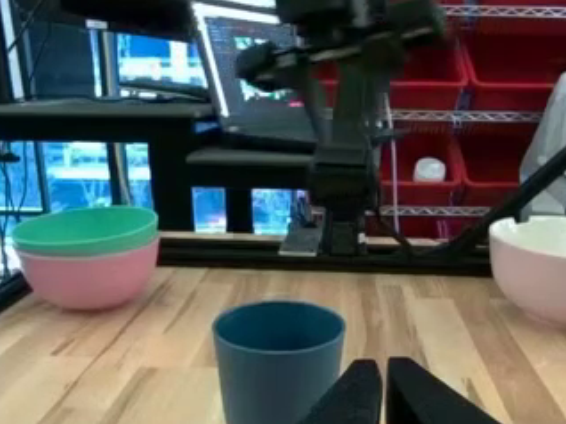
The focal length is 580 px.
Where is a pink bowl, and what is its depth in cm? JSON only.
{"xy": [98, 282], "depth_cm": 59.3}
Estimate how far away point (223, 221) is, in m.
1.136
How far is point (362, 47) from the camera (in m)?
0.489
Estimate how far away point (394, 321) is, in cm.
61.1
